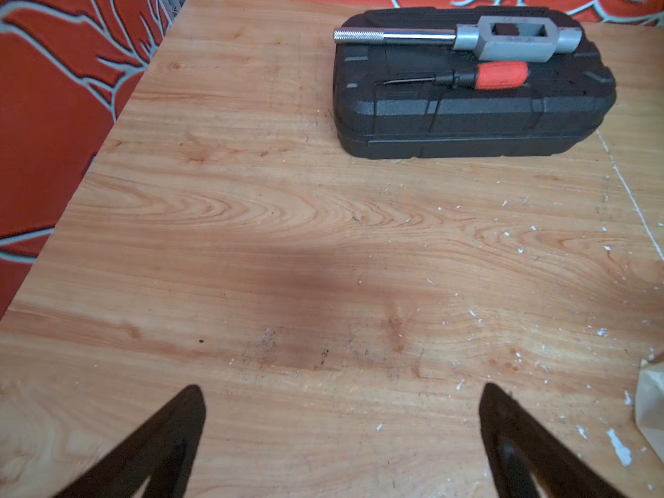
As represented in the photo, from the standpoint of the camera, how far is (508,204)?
0.266m

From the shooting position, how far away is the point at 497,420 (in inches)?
3.31

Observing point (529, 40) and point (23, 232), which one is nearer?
point (529, 40)

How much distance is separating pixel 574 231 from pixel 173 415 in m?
0.326

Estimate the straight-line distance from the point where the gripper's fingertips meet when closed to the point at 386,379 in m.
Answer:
0.132

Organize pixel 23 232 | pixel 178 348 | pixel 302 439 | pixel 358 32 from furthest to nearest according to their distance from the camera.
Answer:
pixel 23 232
pixel 358 32
pixel 178 348
pixel 302 439

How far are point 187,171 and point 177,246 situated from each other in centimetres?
8.0

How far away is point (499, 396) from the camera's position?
85mm

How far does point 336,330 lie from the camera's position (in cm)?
22.9

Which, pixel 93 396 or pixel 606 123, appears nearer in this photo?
pixel 93 396

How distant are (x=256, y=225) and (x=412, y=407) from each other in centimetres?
19.3

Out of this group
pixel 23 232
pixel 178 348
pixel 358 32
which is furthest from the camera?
pixel 23 232

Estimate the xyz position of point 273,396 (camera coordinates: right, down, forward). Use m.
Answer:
(-0.043, 0.102, 0.213)

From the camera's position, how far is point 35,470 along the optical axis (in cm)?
20.3

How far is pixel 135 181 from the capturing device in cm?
29.1

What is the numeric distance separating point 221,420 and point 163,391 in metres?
0.050

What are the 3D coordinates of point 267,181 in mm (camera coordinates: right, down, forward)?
(-65, -66, 285)

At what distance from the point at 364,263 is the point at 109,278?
8.91 inches

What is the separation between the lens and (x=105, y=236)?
0.268 metres

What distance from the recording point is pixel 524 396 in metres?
0.205

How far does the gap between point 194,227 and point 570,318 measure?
0.336 meters

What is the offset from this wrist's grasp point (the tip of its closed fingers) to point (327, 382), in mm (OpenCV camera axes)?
(-5, 46, 119)

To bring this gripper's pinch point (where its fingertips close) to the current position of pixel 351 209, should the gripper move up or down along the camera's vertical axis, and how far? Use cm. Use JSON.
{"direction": "up", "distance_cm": 8.4}

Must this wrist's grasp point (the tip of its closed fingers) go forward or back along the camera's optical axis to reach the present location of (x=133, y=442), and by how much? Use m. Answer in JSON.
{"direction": "back", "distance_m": 0.025}

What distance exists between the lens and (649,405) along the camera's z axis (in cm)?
19.8

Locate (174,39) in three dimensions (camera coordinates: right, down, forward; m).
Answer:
(-0.213, -0.267, 0.376)
